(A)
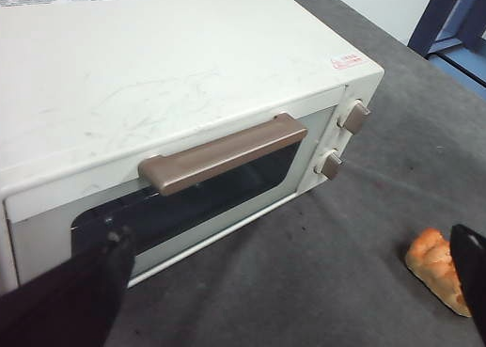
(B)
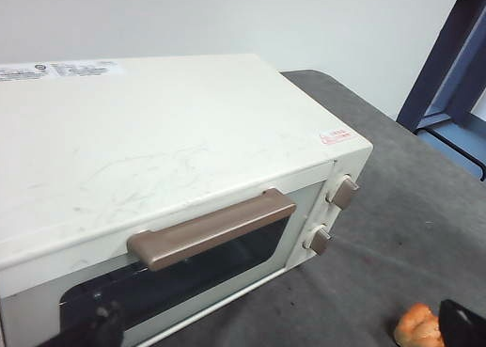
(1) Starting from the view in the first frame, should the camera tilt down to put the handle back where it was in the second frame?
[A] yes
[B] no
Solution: [B]
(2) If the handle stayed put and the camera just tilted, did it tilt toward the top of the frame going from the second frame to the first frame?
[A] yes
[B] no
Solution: [B]
